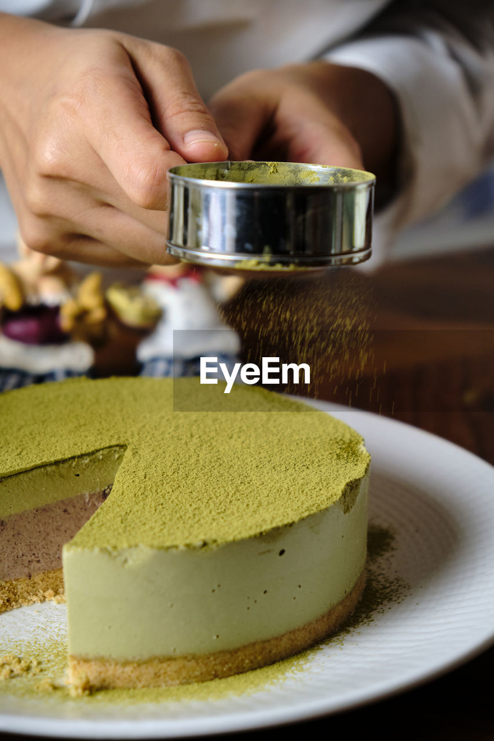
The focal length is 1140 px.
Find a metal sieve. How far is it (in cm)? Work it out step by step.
Position in the image: (271, 215)
Edge pixels: (169, 213), (372, 217)
Size in pixels = √((372 − 169)² + (217 − 213)²) = 203 px
Real size ≈ 7.0 cm
Depth = focal length × real size ÷ size in pixels = 1140 × 7.0 ÷ 203 = 39.3 cm
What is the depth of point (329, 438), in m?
0.540
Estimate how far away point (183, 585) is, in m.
0.441
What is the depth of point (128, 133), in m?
0.444
